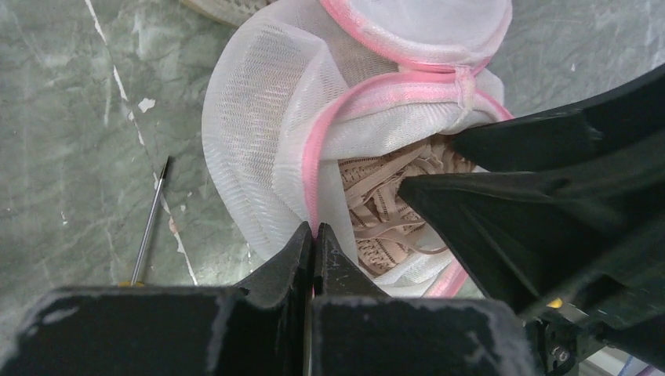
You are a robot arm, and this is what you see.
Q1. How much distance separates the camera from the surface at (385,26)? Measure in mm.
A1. 153 millimeters.

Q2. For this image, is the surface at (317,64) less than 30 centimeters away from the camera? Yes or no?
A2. yes

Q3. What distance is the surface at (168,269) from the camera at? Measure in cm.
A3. 20.1 centimeters.

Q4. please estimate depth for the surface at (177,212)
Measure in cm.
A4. I'd estimate 19.8 centimeters.

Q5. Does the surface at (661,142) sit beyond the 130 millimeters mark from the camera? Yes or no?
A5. no

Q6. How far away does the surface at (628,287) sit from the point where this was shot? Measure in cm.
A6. 11.1 centimeters, roughly.

